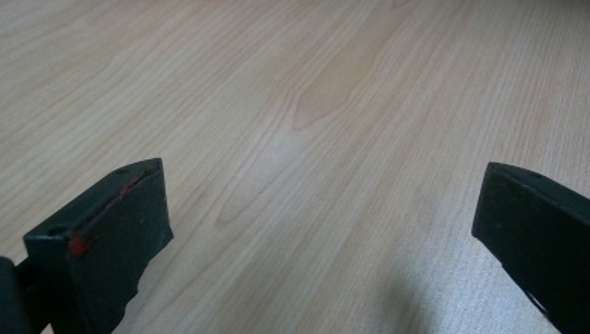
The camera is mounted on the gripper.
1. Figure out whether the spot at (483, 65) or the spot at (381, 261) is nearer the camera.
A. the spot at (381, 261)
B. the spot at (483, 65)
A
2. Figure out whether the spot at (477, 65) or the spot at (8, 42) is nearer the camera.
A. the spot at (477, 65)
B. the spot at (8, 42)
A
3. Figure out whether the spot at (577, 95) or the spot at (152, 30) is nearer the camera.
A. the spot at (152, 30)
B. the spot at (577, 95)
B
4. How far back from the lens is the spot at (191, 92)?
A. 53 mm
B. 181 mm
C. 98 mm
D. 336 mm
B
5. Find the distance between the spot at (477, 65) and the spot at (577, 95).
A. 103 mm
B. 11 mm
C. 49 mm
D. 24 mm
C
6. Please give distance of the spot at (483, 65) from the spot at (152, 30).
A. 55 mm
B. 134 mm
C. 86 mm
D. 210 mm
D
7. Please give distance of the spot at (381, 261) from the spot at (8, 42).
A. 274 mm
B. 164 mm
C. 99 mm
A
